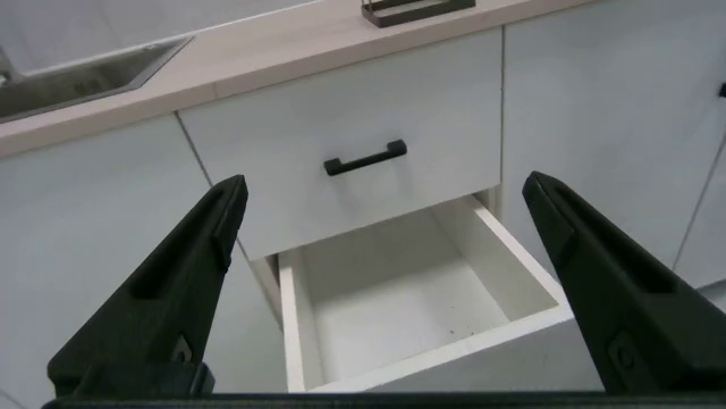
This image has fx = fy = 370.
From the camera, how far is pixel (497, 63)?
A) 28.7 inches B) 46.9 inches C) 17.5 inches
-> C
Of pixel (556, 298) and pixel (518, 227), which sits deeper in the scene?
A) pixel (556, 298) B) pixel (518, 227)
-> B
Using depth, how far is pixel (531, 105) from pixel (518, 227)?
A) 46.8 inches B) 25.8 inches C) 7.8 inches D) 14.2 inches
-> C
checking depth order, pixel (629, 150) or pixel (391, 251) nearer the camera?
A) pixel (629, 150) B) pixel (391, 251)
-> A
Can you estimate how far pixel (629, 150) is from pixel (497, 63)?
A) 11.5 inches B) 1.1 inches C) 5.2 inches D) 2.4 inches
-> A
